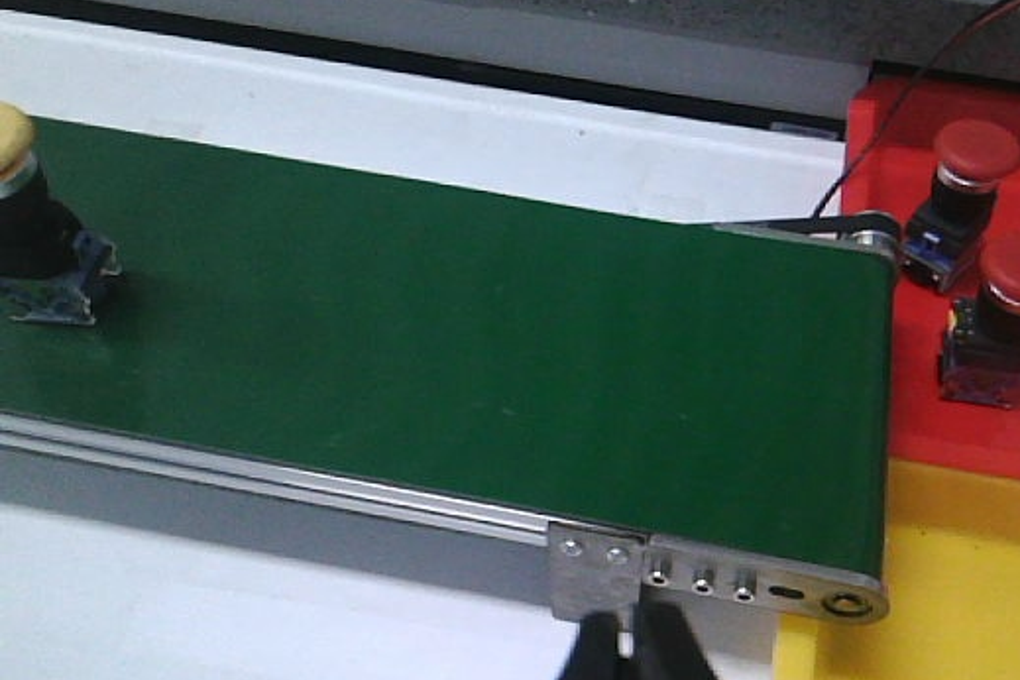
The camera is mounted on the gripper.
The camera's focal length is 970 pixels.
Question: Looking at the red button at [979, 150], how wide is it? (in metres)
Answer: Approx. 0.035 meters

